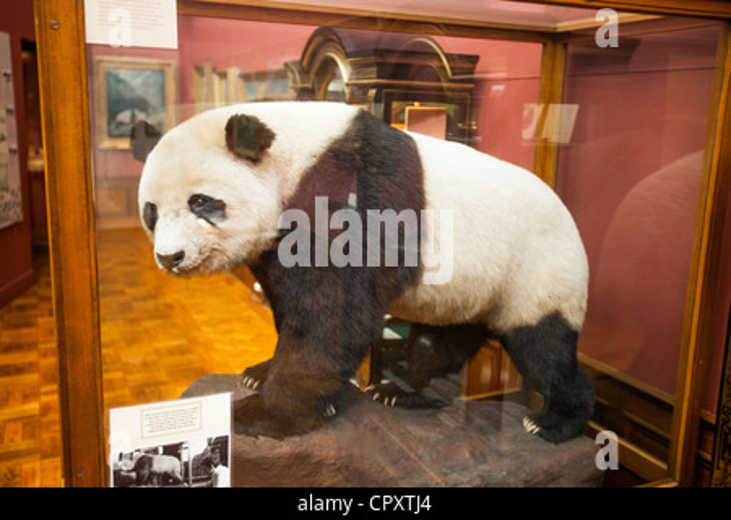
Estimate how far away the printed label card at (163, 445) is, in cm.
113.5
